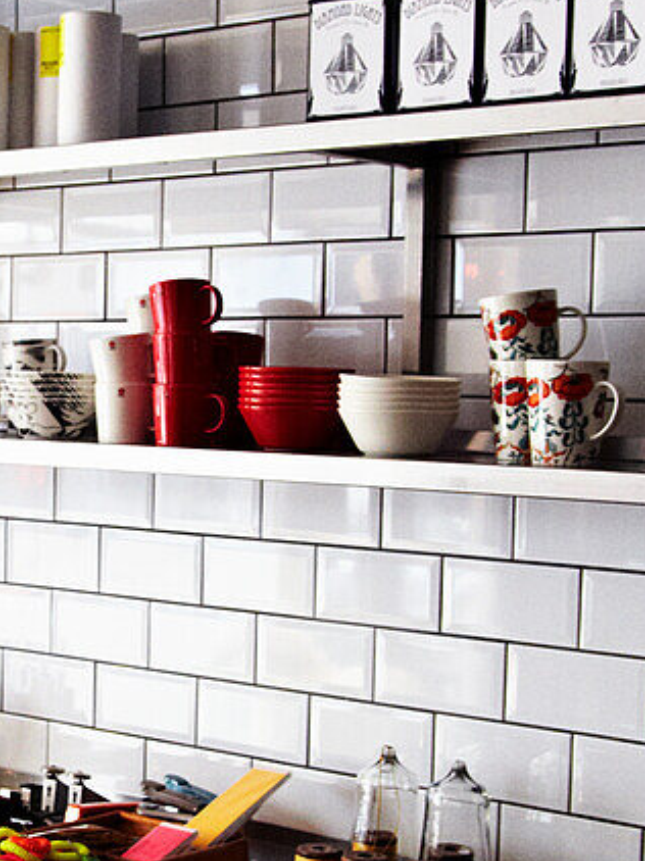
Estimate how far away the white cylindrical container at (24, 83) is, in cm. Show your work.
Edge pixels: (24, 31), (21, 148)
Physical size: about 18.0 cm
Size in pixels = sqrt((24 - 21)^2 + (148 - 31)^2) = 117 px
Focal length: about 1900 px
Depth = focal length * physical size / size in pixels = 1900 * 18.0 / 117 = 292.3 cm
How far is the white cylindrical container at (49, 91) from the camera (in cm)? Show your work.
Edge pixels: (50, 24), (44, 146)
Physical size: about 18.4 cm
Size in pixels = sqrt((50 - 44)^2 + (146 - 24)^2) = 122 px
Depth = focal length * physical size / size in pixels = 1900 * 18.4 / 122 = 286.6 cm
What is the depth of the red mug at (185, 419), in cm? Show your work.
Edge pixels: (153, 414), (227, 414)
Physical size: about 9.9 cm
Size in pixels = 227 - 153 = 74 px
Depth = focal length * physical size / size in pixels = 1900 * 9.9 / 74 = 254.2 cm
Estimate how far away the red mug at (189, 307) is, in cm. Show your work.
Edge pixels: (149, 307), (222, 307)
Physical size: about 9.7 cm
Size in pixels = 222 - 149 = 73 px
Depth = focal length * physical size / size in pixels = 1900 * 9.7 / 73 = 252.5 cm
